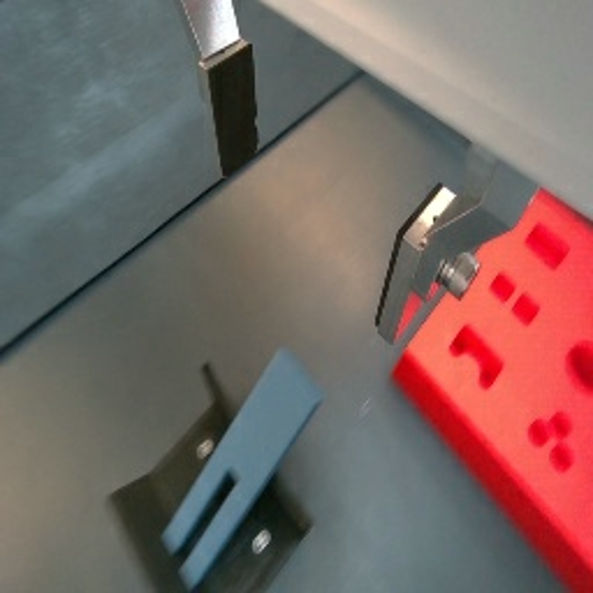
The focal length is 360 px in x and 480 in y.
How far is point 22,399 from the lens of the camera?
1.114ft

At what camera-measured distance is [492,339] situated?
0.33m

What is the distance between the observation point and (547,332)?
33.4cm

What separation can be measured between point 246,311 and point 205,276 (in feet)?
0.19

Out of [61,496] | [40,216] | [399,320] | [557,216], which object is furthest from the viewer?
[557,216]

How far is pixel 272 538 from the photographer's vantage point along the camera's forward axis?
29.9cm

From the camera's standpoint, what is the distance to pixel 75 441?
0.33m

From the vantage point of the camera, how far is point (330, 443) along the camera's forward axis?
33.7 centimetres

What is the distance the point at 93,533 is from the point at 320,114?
0.45m

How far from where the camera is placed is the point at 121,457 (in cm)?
32.4

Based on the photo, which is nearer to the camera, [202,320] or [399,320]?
[399,320]

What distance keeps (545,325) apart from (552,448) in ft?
0.29

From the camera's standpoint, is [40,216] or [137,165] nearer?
[40,216]

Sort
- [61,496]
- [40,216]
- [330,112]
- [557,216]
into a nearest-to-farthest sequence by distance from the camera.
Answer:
[61,496], [40,216], [557,216], [330,112]

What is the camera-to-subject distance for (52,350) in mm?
359

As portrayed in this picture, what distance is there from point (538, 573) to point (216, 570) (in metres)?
0.27

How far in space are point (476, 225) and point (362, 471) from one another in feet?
0.90

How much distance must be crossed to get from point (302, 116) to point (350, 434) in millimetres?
325

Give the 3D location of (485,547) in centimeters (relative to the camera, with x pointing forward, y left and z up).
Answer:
(30.9, -16.9, -16.3)

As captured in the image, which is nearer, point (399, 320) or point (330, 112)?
point (399, 320)

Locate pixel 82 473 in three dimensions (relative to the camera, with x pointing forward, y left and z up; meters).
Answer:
(0.318, 0.184, -0.118)

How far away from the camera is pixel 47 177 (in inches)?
14.04

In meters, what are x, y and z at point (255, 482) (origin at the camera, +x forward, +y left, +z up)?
(0.257, 0.024, -0.100)
